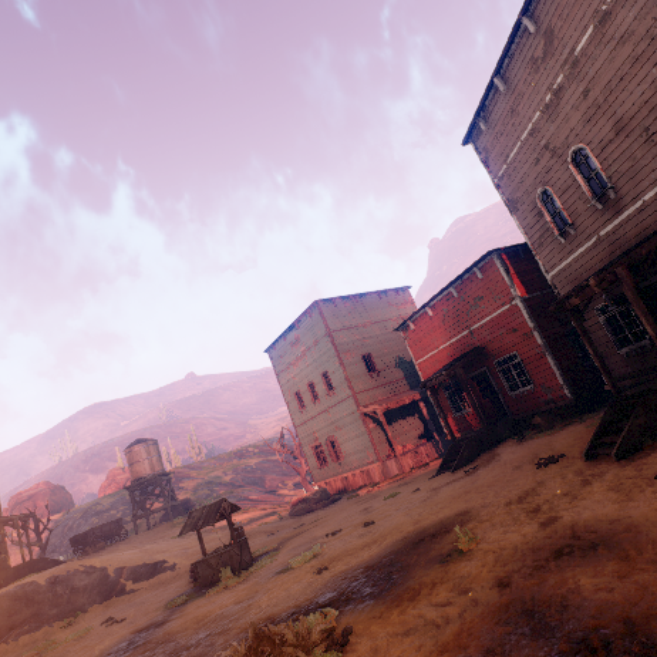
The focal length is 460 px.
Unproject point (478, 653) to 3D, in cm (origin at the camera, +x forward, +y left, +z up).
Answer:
(477, -154, -332)

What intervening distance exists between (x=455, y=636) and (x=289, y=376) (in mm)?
27347

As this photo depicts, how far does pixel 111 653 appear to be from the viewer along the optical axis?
1157cm

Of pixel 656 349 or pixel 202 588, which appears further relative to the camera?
pixel 202 588

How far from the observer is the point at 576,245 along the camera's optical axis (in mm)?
13622

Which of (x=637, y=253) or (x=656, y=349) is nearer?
(x=637, y=253)

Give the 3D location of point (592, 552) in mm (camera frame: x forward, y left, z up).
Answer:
(5852, -3366, -2842)

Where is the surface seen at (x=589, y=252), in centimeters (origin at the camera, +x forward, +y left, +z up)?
(1325, -773, 226)

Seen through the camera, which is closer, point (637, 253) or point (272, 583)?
point (637, 253)

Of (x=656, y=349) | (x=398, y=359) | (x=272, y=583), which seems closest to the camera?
(x=272, y=583)

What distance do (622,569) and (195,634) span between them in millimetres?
8638

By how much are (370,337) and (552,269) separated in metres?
14.9

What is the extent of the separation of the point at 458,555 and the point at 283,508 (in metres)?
25.8

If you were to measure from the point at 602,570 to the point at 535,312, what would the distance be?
13224 mm

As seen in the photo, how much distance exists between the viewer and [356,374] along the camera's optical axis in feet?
89.5

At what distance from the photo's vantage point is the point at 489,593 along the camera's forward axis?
19.5 feet

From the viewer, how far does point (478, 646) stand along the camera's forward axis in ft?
16.1

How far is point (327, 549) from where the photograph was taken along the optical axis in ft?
41.3

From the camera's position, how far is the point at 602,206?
12077 millimetres

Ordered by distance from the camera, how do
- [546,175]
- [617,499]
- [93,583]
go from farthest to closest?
1. [93,583]
2. [546,175]
3. [617,499]

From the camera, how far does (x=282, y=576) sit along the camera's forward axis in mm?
11661

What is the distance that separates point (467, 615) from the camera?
567 centimetres

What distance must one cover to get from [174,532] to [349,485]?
12316 mm
